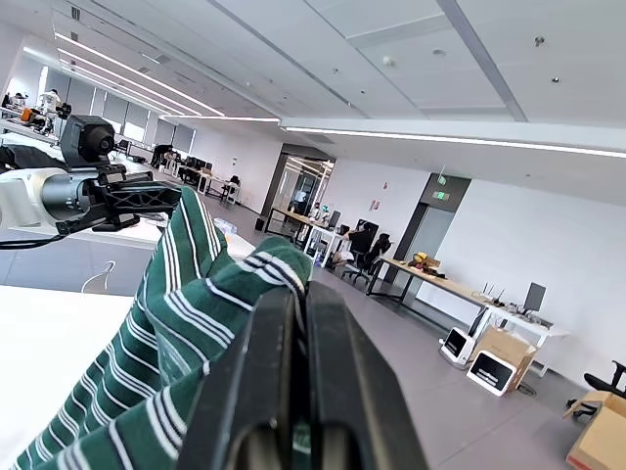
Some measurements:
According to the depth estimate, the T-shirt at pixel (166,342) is 115 mm from the camera.
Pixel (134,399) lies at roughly 137 mm from the camera.
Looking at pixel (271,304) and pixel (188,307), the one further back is pixel (188,307).
